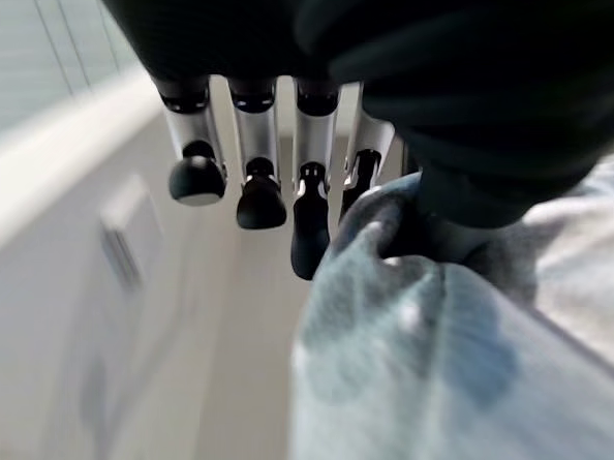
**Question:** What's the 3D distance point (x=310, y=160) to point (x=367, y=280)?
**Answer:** roughly 6.6 cm

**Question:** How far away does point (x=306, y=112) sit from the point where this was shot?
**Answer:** roughly 11.6 cm

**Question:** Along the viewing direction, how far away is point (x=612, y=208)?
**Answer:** roughly 10.3 cm

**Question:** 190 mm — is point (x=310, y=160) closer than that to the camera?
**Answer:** yes

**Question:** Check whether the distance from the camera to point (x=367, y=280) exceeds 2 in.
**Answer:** yes

